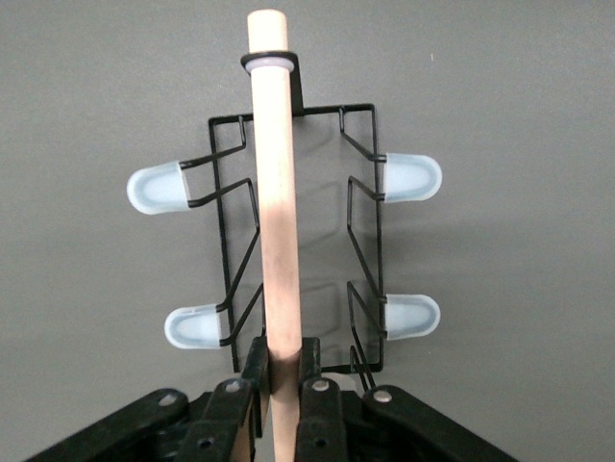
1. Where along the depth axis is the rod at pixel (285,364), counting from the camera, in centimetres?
About 14.3 centimetres
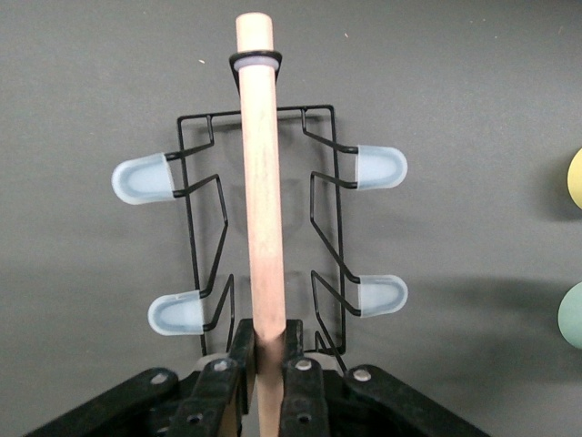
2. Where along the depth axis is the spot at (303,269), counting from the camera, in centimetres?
About 33.3 centimetres
